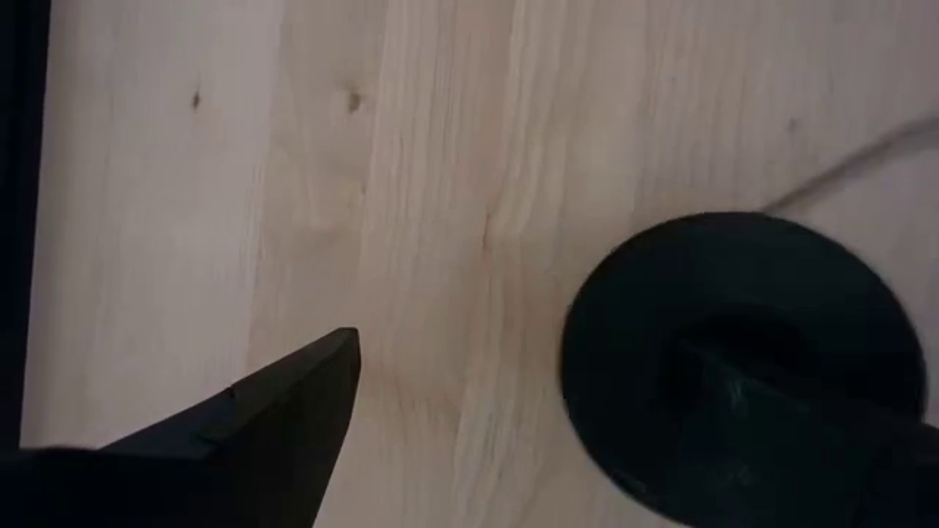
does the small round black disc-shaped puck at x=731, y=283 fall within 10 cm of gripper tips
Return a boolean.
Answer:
true
